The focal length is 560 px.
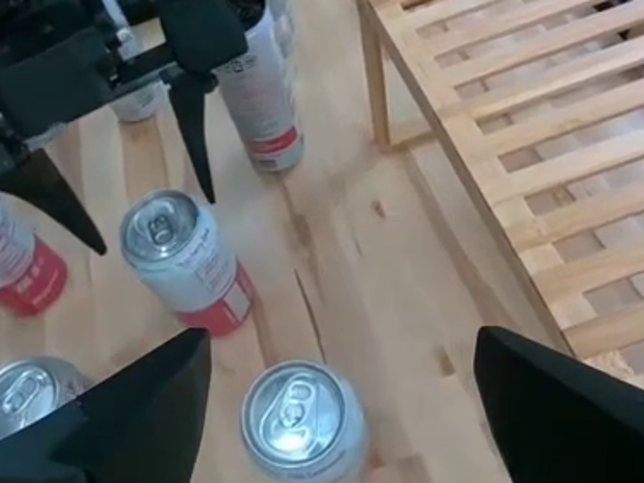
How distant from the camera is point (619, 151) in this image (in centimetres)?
27.1

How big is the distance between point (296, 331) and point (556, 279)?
0.23 meters

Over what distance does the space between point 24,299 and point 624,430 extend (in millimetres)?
479

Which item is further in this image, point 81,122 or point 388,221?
point 81,122

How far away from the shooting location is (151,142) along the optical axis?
563 millimetres

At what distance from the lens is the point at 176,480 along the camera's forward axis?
0.08 meters

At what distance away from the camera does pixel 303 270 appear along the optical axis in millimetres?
457

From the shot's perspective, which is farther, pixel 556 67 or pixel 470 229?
pixel 470 229

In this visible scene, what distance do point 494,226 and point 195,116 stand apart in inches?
6.72

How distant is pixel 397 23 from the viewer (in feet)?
1.13

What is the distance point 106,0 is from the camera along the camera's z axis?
19.02 inches

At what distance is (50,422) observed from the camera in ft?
0.21

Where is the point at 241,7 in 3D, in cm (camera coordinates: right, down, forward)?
(-5.8, -16.7, 40.1)

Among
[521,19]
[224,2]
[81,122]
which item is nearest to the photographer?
[224,2]

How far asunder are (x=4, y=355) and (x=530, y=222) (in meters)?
0.43

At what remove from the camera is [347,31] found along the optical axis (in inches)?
23.59

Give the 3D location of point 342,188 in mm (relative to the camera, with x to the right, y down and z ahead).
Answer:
(18, -47, 495)

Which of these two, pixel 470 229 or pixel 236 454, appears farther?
pixel 470 229

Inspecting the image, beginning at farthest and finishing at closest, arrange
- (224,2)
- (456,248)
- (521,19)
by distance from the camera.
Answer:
(456,248), (521,19), (224,2)

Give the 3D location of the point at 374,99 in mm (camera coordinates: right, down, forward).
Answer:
(43, -116, 460)

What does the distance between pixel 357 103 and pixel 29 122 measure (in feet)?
1.12

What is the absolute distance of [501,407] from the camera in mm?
97

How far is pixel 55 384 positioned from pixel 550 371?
0.30 m
